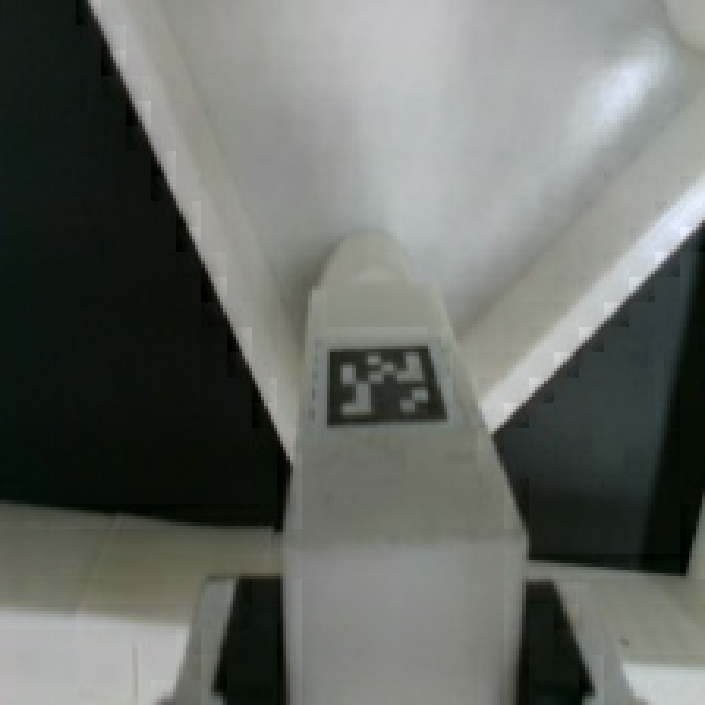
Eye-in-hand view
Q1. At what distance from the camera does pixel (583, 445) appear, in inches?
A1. around 6.7 in

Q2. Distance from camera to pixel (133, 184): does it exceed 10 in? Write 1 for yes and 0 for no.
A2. 0

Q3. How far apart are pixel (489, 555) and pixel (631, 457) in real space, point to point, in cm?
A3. around 13.1 cm

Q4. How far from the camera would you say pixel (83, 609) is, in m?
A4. around 0.140 m

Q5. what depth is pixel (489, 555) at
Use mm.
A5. around 66 mm

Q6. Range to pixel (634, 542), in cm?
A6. around 17.8 cm

